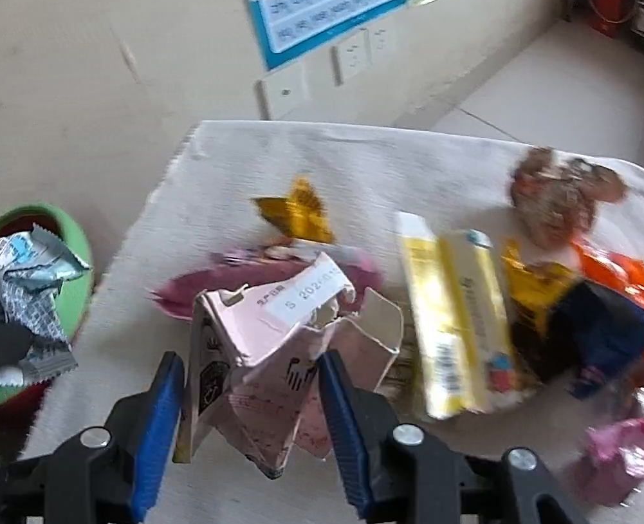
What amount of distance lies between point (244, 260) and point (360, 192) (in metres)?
0.132

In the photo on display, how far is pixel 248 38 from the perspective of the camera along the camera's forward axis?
513 mm

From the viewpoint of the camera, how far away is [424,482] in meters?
0.065

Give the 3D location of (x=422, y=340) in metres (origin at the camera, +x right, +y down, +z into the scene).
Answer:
(0.056, 0.042, 0.211)

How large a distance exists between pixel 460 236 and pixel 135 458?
230mm

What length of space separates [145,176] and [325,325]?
0.498 m

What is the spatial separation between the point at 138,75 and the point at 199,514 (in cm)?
48.5

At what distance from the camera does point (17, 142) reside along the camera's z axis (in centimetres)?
35.2

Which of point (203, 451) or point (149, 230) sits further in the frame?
point (149, 230)

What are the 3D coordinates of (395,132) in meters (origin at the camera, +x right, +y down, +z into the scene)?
(0.077, -0.128, 0.377)

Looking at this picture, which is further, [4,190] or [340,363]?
[4,190]

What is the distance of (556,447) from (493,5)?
125.2cm

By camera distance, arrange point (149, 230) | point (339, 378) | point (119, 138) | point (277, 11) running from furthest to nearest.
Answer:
1. point (277, 11)
2. point (119, 138)
3. point (149, 230)
4. point (339, 378)

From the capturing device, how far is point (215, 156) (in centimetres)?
38.1

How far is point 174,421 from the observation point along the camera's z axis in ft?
0.307

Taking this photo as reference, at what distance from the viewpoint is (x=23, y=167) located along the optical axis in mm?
375

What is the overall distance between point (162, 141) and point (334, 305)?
0.486 metres

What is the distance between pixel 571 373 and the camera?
0.652 ft

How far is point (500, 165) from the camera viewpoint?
34.0 cm

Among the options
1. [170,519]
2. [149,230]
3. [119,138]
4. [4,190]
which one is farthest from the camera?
[119,138]

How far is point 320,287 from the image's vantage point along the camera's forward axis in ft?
0.420

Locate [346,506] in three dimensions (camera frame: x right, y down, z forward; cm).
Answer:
(2.0, 14.4, 20.4)

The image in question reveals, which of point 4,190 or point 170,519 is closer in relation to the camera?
point 170,519
